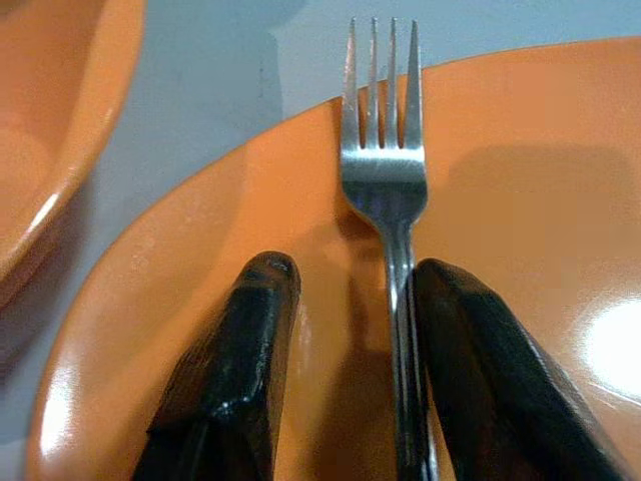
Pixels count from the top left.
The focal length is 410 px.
### What depth does the camera see point (315, 223) at?
10.8 cm.

### In this picture, how far from the camera is point (311, 359)?
10.0 cm.

### Which is the far one, point (496, 278) or point (519, 46)?
Point (519, 46).

### How distant is point (496, 278) from point (311, 359)?
5.0 cm.

### For this image, determine the depth of point (625, 214).
10.8 cm.

### How far into the scene is point (480, 250), counting from the camera?
10.4 cm.

